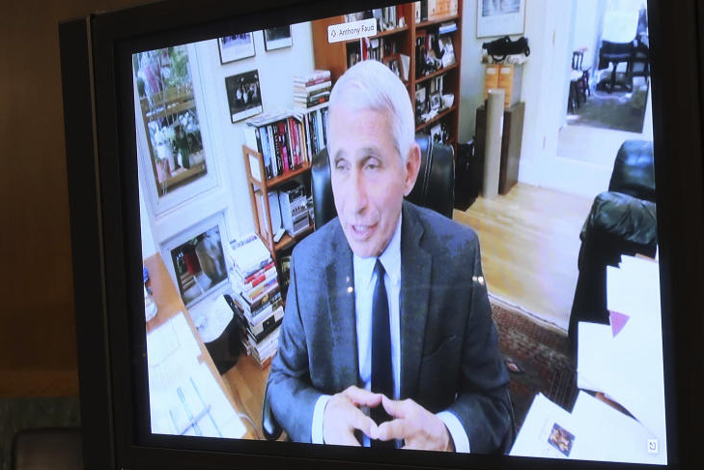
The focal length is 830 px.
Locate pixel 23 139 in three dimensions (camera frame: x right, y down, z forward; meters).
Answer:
(-1.14, -0.33, 2.94)

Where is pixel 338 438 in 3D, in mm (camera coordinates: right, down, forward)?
(-28, 433, 1776)

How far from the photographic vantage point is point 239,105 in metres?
1.89

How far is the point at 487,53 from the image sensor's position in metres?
1.60

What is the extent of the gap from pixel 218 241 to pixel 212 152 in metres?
0.20

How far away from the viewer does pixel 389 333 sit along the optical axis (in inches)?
67.3

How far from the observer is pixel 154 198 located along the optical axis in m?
2.01

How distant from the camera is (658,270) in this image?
143 centimetres

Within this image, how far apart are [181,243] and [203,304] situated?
0.50ft

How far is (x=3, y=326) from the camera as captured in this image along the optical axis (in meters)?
2.97

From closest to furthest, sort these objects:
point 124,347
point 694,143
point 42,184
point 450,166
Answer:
point 694,143 < point 450,166 < point 124,347 < point 42,184

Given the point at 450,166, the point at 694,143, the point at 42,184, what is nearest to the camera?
the point at 694,143

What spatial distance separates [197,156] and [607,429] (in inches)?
42.6

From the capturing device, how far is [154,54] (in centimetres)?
201

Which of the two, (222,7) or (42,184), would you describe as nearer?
(222,7)

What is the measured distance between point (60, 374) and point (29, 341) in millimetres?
174

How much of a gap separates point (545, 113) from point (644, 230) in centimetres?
29

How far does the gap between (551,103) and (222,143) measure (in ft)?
2.51

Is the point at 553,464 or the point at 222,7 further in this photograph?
the point at 222,7

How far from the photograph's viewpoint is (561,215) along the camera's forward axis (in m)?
1.54

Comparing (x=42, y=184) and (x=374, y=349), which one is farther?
(x=42, y=184)

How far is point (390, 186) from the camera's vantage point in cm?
171

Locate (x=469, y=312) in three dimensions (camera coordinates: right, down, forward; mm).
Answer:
(234, 154, 1639)
